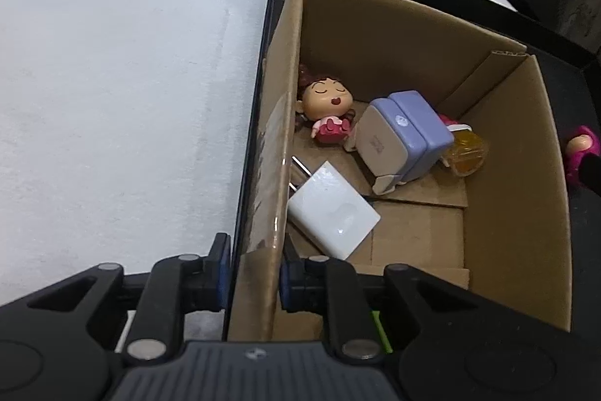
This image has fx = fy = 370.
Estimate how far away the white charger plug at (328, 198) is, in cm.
20.2
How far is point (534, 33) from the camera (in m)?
0.286
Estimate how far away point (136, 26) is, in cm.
25.5
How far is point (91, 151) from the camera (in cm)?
21.0
